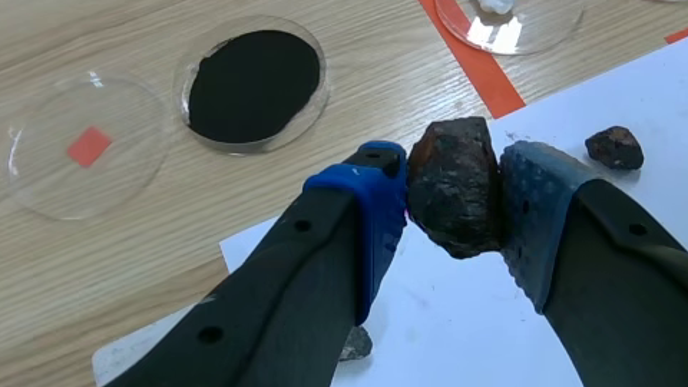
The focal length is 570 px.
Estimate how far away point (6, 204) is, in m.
0.303
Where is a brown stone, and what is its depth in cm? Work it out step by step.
Position in the image: (452, 181)
Edge pixels: (455, 119), (455, 257)
Apparent size = 257 − 119 = 138 px
Real size ≈ 3.4 cm
Distance from the camera = focal length × real size ÷ apparent size = 570 × 3.4 ÷ 138 = 14.0 cm
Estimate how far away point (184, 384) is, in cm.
6.9
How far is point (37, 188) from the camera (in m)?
0.306
